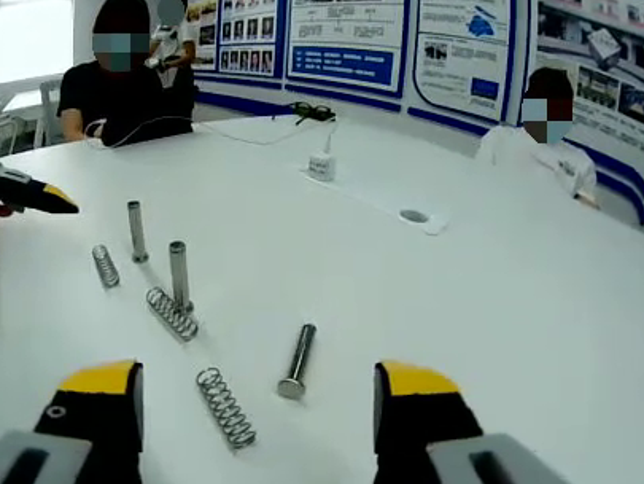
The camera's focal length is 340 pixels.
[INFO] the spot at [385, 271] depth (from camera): 0.32 m
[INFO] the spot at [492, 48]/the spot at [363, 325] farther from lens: The spot at [492, 48]
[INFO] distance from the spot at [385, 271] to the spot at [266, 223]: 0.15 m
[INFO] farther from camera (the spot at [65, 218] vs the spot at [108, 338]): The spot at [65, 218]
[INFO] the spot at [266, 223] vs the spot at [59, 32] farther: The spot at [59, 32]
